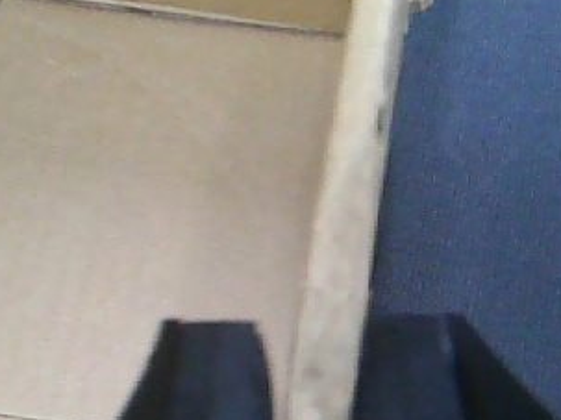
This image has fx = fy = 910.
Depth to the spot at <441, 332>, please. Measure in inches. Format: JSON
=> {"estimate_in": 4.0}
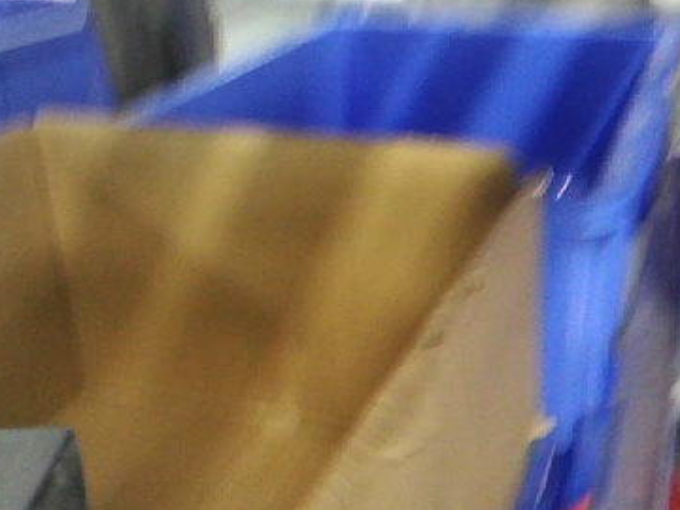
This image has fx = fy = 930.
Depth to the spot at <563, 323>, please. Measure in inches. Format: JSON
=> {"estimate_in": 21.1}
